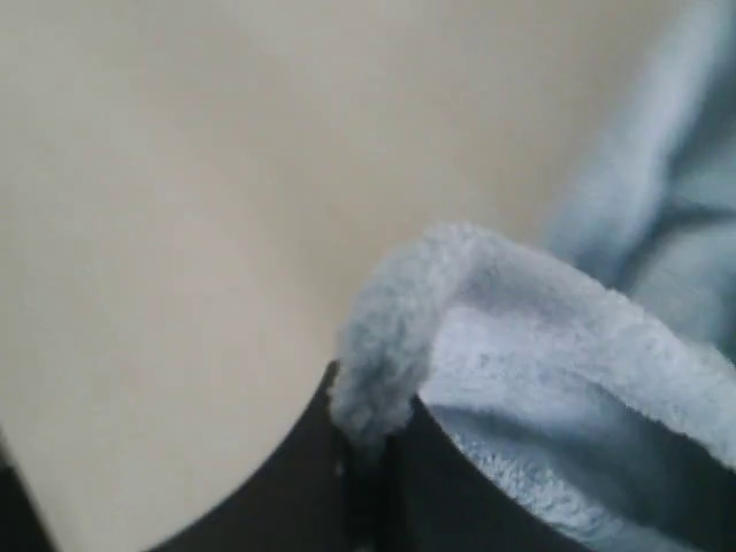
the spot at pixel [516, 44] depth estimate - 29 centimetres
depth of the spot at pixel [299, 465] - 8 centimetres
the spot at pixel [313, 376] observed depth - 28 centimetres
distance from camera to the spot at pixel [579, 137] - 27 centimetres
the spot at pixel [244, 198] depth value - 31 centimetres
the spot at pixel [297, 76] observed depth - 32 centimetres
